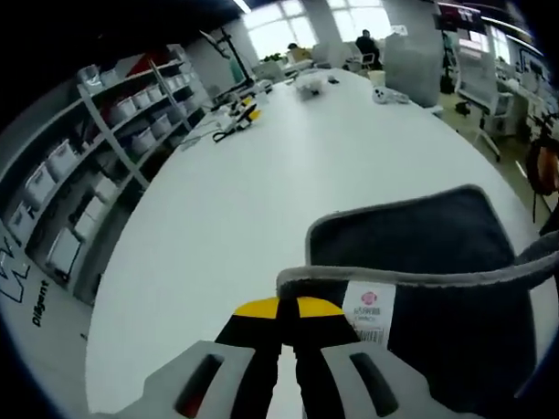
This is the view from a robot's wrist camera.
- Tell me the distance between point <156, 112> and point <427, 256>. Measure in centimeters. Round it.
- It comes to 400 cm.
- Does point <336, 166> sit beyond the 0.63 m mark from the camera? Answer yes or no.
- no
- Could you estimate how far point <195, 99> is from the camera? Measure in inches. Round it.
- Estimated at 134 in.
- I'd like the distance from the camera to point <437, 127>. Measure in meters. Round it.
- It's roughly 0.35 m from the lens.
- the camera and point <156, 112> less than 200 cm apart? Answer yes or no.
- no
